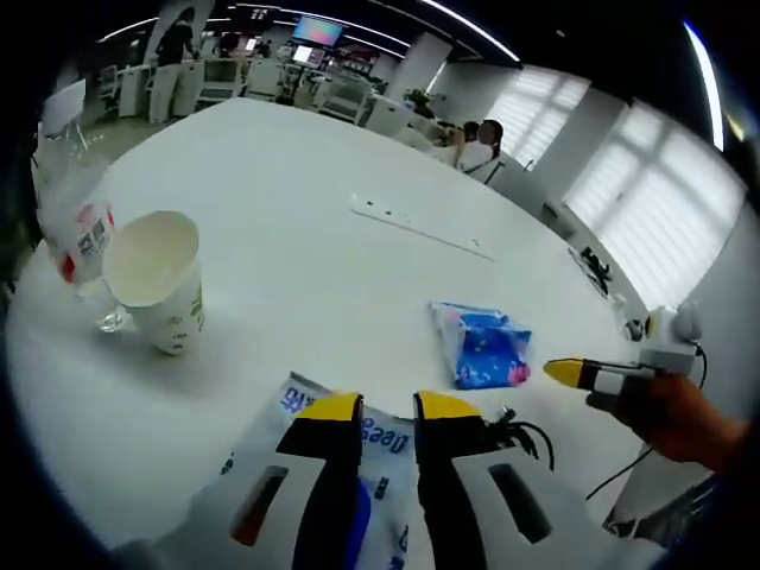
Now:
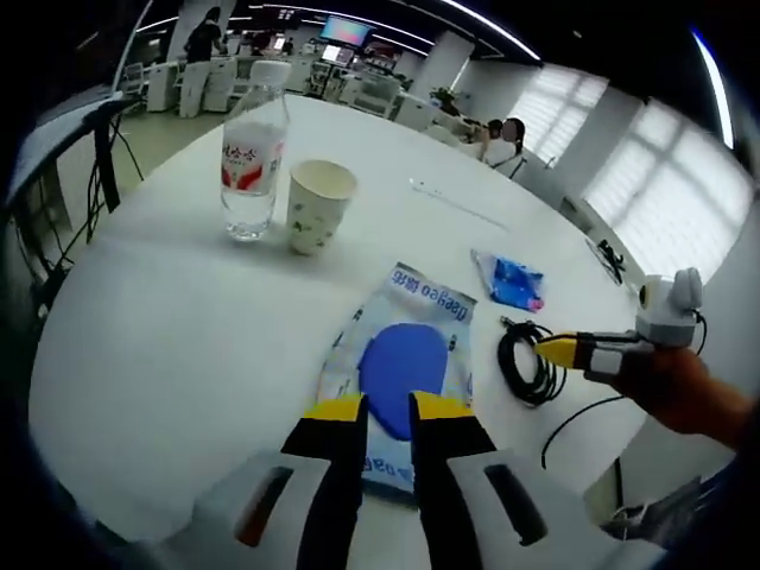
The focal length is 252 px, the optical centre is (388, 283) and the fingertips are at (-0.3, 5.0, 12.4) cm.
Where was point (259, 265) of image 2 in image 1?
[117, 372]
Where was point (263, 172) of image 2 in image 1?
[75, 262]
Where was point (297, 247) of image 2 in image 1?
[159, 345]
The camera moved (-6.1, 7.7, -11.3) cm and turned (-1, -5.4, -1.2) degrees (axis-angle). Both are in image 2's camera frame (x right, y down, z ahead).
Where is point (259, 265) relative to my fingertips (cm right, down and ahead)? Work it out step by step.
Same point in image 1: (117, 372)
Lens distortion: too large to triangulate
Depth ≈ 22.3 cm
Right of the camera ≈ -12.6 cm
Down from the camera ≈ -1.8 cm
From the fingertips = (right, down, depth) − fingertips = (-12.6, -1.8, 22.3) − (-0.3, 5.0, 12.4) = (-12.3, -6.8, 9.9) cm
Is that point where the fingertips would close? no
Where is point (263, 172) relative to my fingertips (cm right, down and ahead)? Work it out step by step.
Same point in image 1: (75, 262)
Lens distortion: too large to triangulate
Depth ≈ 17.9 cm
Right of the camera ≈ -10.6 cm
Down from the camera ≈ -9.4 cm
From the fingertips = (right, down, depth) − fingertips = (-10.6, -9.4, 17.9) − (-0.3, 5.0, 12.4) = (-10.3, -14.4, 5.5) cm
Is that point where the fingertips would close? no
